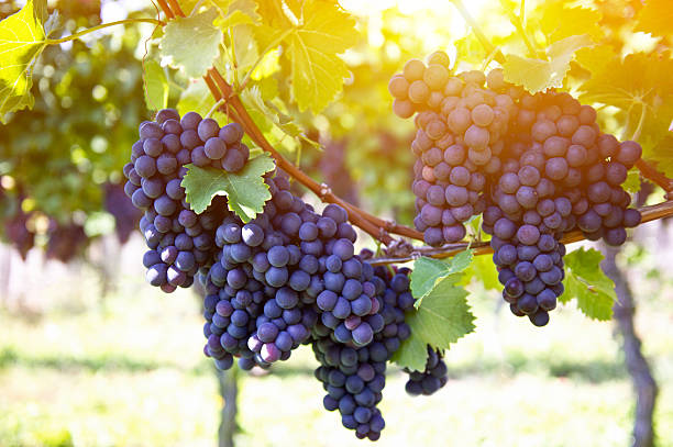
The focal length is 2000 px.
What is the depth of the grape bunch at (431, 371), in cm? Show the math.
Edges: (429, 346), (429, 395)
Real span: about 3.7 cm
Span in the image = 395 - 346 = 49 px
Distance = focal length * real span / span in the image = 2000 * 3.7 / 49 = 151.0 cm
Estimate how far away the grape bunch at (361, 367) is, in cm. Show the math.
Edges: (405, 267), (359, 439)
Real span: about 12.7 cm
Span in the image = sqrt((405 - 359)^2 + (439 - 267)^2) = 178 px
Distance = focal length * real span / span in the image = 2000 * 12.7 / 178 = 142.7 cm
